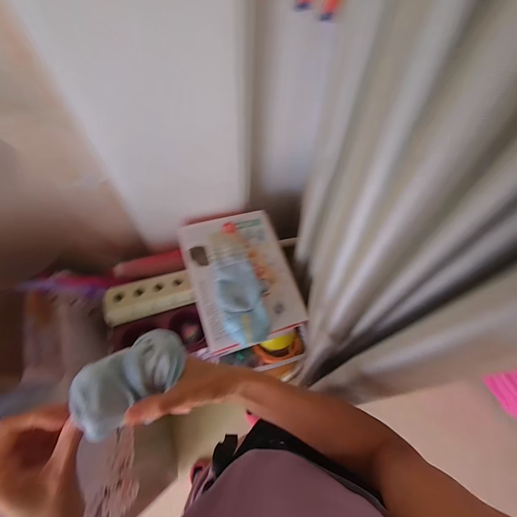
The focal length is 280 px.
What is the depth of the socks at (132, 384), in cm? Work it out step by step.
Opposite edges: (71, 419), (179, 336)
Physical span ~ 13.7 cm
Apparent span = sqrt((179 - 71)**2 + (419 - 336)**2) = 136 px
Distance from the camera = focal length * physical span / apparent span = 280 * 13.7 / 136 = 28.2 cm
